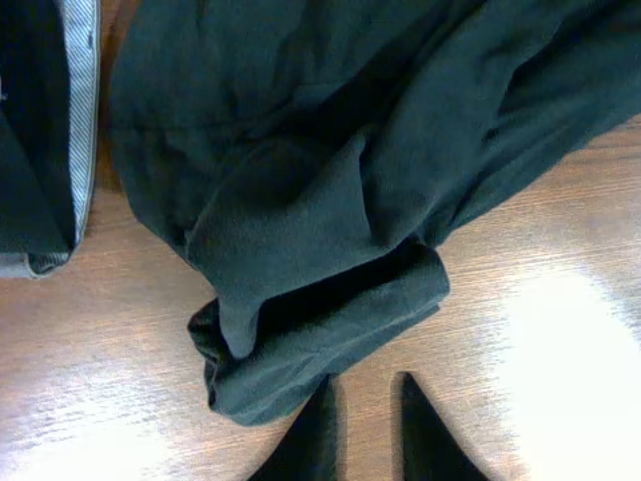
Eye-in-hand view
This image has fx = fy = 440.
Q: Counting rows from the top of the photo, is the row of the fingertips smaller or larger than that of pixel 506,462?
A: smaller
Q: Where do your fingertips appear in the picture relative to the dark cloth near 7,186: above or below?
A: below
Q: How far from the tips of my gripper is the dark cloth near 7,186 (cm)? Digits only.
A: 23.6
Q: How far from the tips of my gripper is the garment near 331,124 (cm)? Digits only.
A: 21.9
